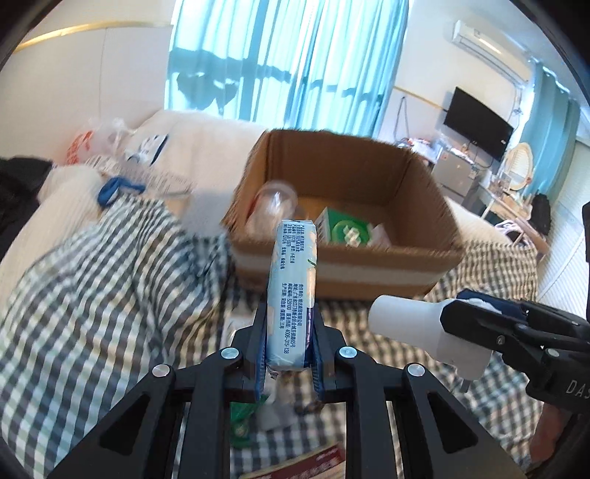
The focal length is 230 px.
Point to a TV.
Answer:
[477,123]

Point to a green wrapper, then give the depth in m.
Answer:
(242, 416), 0.175 m

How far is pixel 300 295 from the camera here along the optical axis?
0.311ft

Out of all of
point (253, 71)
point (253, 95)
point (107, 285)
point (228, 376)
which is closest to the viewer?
point (228, 376)

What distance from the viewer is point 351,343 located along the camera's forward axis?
0.27 metres

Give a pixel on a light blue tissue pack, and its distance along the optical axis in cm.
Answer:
(292, 290), 9.6 cm

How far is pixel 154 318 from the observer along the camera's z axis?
222mm

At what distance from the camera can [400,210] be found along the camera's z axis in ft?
1.25

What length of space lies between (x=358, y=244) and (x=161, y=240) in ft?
0.88

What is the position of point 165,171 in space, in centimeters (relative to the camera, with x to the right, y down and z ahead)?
(-24.3, -16.3, 39.0)

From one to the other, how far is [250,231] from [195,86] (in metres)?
1.10

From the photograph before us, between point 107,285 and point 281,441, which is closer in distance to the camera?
point 281,441

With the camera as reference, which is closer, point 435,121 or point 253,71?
point 253,71

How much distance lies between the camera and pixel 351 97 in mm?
1699

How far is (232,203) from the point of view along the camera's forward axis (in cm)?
22.0

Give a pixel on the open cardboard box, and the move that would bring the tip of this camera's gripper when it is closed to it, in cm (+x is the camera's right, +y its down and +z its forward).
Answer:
[342,265], offset (5.7, -2.2, 9.1)

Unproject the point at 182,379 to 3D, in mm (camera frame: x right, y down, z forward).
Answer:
(-34, 42, 62)

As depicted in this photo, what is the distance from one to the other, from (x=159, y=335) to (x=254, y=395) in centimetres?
20.0

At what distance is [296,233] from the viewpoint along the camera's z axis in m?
0.11

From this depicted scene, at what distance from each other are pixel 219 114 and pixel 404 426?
4.453ft

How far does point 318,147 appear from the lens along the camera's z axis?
34.3 cm
